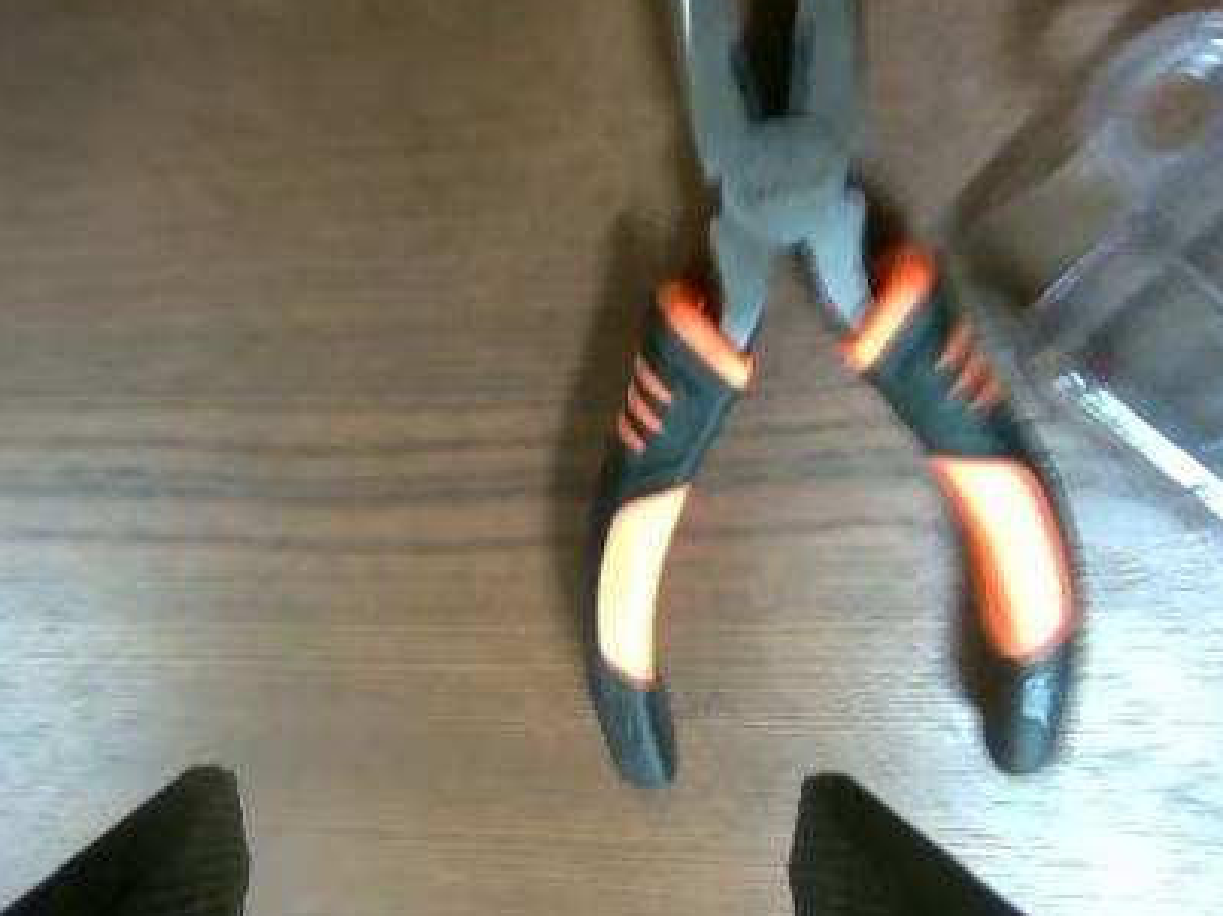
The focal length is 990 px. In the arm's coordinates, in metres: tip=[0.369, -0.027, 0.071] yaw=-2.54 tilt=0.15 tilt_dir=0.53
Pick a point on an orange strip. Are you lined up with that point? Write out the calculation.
Orange strip: pixel (650, 517)
Spot straight below the gripper: (588, 487)
Offset right in the picture ≈ 0.011 m
Offset up in the picture ≈ -0.002 m
Picture right, in the arm's axes = (cos(yaw), sin(yaw)) = (cos(-2.54), sin(-2.54)) = (-0.824, -0.566)
Picture up, in the arm's axes = (-sin(yaw), cos(yaw)) = (0.566, -0.824)
Move = offset right * picture right + offset up * picture up = 0.011 * (-0.824, -0.566) + (-0.002) * (0.566, -0.824) = (-0.010, -0.005) m
New position = tip + move = (0.369, -0.027) + (-0.010, -0.005) = (0.359, -0.032) m
Length of the move = sqrt((-0.010)^2 + (-0.005)^2) = 0.011 m
Lined up (within 0.02 m)? 0.011 < 0.02, so yes
